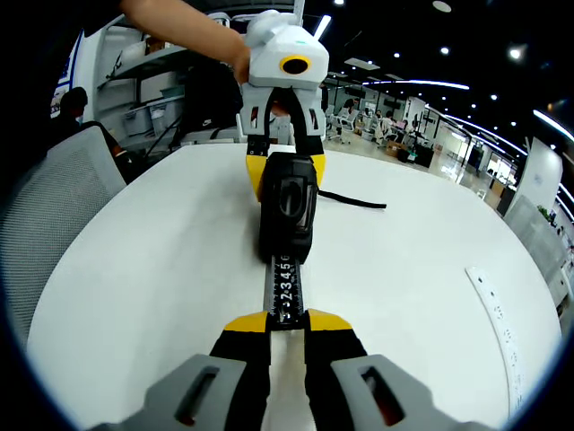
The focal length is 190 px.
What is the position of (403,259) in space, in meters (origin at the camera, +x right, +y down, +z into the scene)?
(0.130, 0.043, 0.189)

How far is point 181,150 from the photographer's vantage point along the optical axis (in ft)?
1.426

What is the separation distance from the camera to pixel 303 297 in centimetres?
14.4

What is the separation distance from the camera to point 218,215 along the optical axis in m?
0.218

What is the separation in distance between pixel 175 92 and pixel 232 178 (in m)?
1.284

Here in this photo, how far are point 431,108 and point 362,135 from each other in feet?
8.780

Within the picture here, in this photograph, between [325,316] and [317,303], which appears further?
[317,303]

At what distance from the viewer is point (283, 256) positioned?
0.519 feet

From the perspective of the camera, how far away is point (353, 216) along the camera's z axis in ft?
0.812

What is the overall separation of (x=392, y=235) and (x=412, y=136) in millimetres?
5012

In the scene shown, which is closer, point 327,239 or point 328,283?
point 328,283

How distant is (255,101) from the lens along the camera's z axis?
6.51 inches

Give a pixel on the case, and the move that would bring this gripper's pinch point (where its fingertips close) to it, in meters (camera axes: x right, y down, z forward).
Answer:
(289,216), offset (-0.005, -0.065, 0.014)

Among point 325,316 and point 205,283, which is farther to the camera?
point 205,283

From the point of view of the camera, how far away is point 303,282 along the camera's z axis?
157 millimetres

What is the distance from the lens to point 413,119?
433.8 cm

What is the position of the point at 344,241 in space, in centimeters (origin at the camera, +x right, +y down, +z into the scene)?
(6.0, 2.3, 20.3)

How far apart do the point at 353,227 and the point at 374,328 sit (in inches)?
5.13
